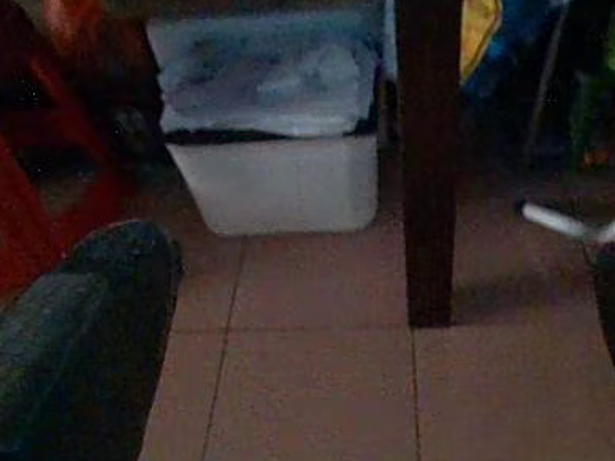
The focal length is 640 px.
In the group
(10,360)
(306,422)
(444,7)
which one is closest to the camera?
(10,360)

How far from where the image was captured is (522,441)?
79.7cm

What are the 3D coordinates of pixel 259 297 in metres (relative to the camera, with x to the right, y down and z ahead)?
(-0.074, 0.106, 1.021)

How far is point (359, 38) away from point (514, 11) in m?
0.296

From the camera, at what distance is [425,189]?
75.8 centimetres

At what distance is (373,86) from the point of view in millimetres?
963

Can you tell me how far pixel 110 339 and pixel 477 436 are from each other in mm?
816

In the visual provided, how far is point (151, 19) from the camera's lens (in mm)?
1108

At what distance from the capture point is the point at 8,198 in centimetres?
92.2

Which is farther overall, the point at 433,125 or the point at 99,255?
the point at 433,125

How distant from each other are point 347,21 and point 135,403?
3.367ft

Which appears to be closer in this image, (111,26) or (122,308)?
(122,308)

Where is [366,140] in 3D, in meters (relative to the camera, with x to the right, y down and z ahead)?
(0.089, -0.133, 0.955)

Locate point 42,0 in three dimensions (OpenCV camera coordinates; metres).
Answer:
(-0.461, -0.401, 1.166)

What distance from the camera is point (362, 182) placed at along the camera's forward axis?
1021 mm

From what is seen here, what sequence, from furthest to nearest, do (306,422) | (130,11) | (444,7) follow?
(130,11) > (306,422) > (444,7)

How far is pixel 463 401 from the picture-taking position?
84.6cm

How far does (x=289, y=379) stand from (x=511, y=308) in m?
0.341

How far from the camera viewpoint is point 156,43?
1112 mm

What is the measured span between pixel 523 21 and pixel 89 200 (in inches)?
27.72

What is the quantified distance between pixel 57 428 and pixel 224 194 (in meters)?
0.997

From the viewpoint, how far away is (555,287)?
94.6cm
